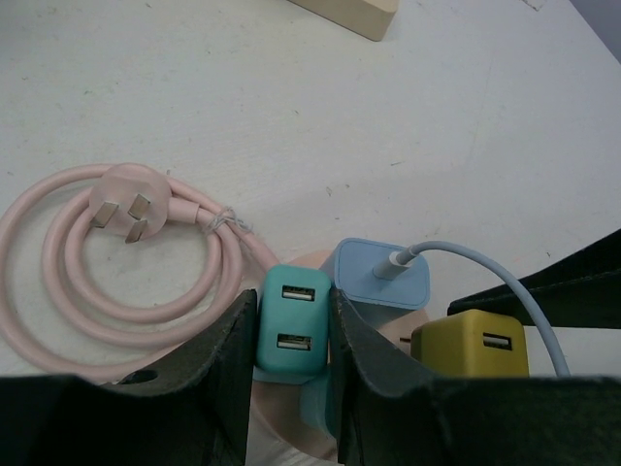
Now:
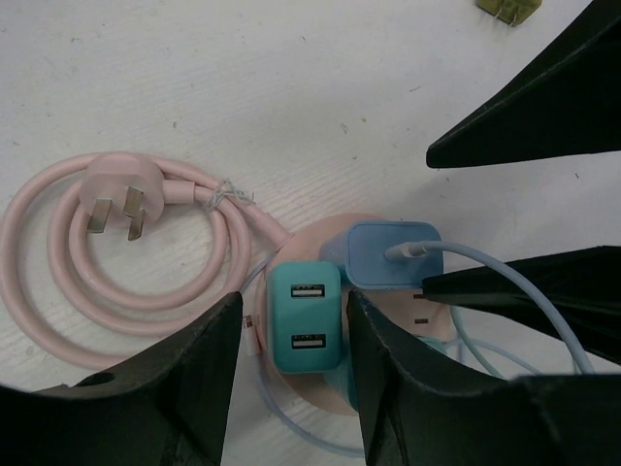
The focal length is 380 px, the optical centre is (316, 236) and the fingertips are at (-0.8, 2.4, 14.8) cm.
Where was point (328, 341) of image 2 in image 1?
[313, 345]
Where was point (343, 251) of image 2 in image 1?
[333, 266]
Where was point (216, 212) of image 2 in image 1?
[214, 235]
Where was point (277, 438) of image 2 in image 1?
out of view
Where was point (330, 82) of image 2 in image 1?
[318, 150]
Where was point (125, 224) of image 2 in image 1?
[124, 232]
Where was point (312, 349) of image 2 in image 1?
[297, 351]
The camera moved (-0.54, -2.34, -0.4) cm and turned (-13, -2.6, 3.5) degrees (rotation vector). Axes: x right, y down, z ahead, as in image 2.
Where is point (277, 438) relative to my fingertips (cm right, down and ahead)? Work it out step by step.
In image 1: out of view, so can't triangulate
Depth by eye ≈ 19.5 cm
Right of the camera ≈ -2.1 cm
Down from the camera ≈ 10.5 cm
From the fingertips = (right, down, depth) - fingertips = (-2.1, 10.5, 19.5) - (-0.8, 2.4, 14.8) = (-1.3, 8.1, 4.7) cm
Is that point where the fingertips would close? no
